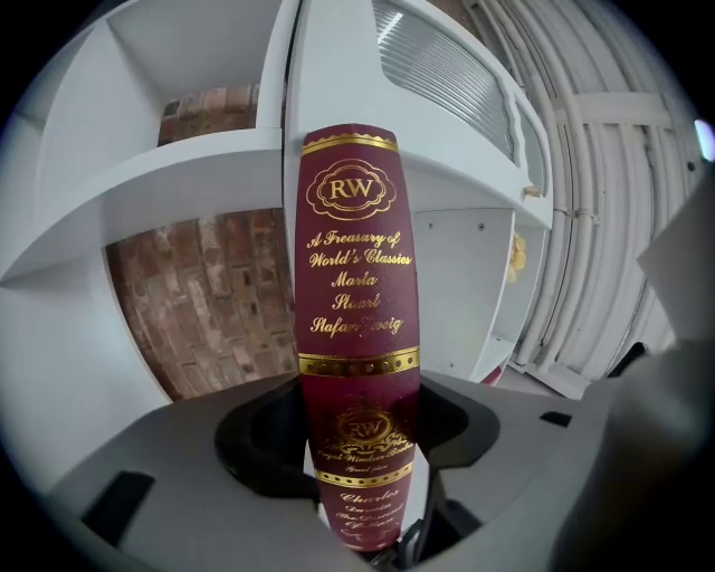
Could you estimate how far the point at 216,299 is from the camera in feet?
1.076

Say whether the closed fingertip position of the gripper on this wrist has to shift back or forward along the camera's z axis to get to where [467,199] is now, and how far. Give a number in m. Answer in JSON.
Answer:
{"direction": "forward", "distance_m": 0.088}

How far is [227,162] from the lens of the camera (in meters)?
0.077

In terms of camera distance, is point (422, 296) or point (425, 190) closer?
point (425, 190)

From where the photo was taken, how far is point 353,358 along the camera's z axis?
6.8cm

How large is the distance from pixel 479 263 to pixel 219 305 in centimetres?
56.5

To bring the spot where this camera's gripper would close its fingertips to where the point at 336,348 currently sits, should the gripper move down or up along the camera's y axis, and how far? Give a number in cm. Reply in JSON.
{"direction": "up", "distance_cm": 2.7}

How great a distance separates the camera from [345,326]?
0.069 m

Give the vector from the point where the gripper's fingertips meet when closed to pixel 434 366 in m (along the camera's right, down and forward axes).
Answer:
(0.197, 0.162, 0.293)

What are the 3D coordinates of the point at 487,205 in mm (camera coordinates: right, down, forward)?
(203, -127, 209)

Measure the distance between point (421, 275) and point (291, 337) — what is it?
38.7 centimetres

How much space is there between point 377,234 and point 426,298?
0.393 m

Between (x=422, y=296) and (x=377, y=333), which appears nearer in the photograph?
(x=377, y=333)

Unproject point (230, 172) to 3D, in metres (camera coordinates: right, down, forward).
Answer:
(-0.097, -0.088, 0.097)

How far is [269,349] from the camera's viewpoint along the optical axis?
0.415 meters

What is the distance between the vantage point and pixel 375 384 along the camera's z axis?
6.8cm

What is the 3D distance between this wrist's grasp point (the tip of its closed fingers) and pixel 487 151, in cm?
23.0

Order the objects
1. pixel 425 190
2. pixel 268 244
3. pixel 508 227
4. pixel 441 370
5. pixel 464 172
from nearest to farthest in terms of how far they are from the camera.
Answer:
pixel 464 172
pixel 425 190
pixel 508 227
pixel 268 244
pixel 441 370

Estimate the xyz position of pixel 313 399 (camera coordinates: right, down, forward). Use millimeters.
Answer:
(-22, 57, 74)

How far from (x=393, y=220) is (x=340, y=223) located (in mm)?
26

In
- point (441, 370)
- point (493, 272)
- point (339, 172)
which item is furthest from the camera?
point (441, 370)

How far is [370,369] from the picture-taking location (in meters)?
0.068

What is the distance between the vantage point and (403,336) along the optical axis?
7.4 cm

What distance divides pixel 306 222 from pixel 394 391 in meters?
0.089

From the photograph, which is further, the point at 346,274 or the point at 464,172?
the point at 464,172

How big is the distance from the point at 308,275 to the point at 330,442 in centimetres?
8.9

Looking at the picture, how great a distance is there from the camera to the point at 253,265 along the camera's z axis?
0.345m
